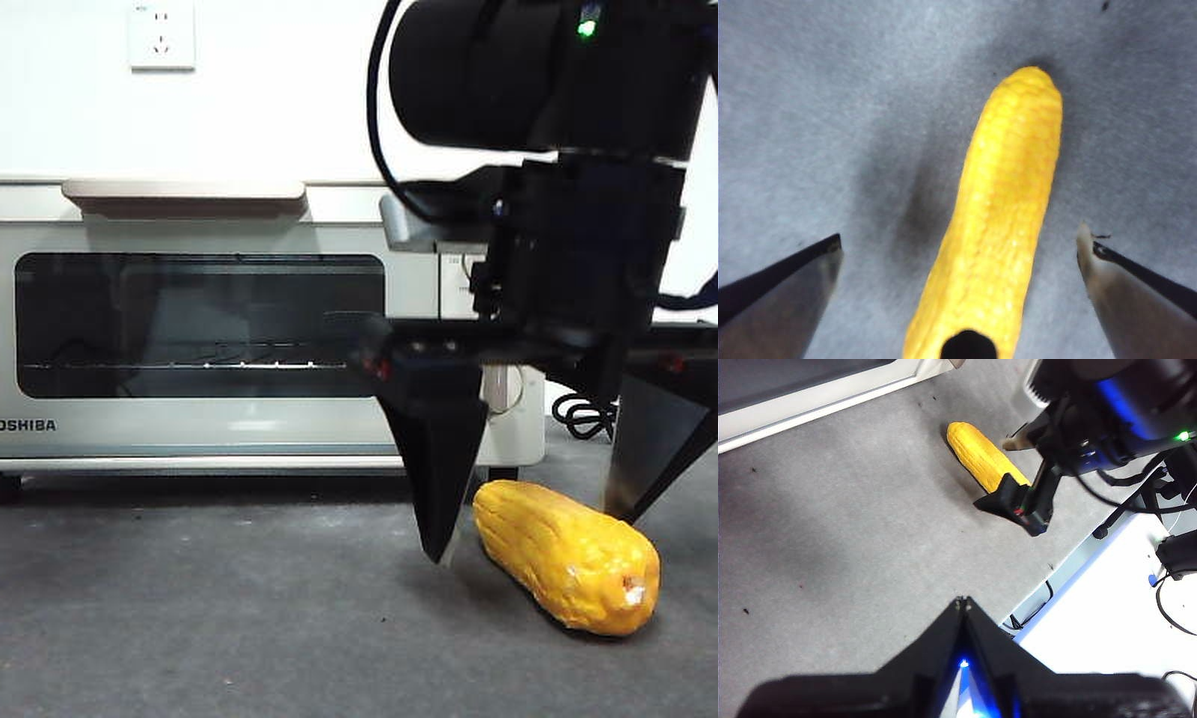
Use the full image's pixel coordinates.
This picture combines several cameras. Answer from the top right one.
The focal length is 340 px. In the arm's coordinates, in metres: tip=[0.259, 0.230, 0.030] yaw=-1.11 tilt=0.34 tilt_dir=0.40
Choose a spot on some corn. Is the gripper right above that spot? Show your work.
Corn: pixel (1010, 186)
Where the gripper would land: (963, 243)
Offset right in the image ≈ 0.016 m
Offset up in the image ≈ 0.025 m
Image right, in the arm's axes = (cos(yaw), sin(yaw)) = (cos(-1.11), sin(-1.11)) = (0.445, -0.896)
Image up, in the arm's axes = (-sin(yaw), cos(yaw)) = (0.896, 0.445)
Move = offset right × image right + offset up × image up = 0.016 × (0.445, -0.896) + 0.025 × (0.896, 0.445) = (0.030, -0.003) m
Goal = tip + move = (0.259, 0.230) + (0.030, -0.003) = (0.289, 0.227) m
Length of the move = √(0.030² + (-0.003)²) = 0.030 m
Lined up (within 0.02 m)? 0.030 ≥ 0.02, so no
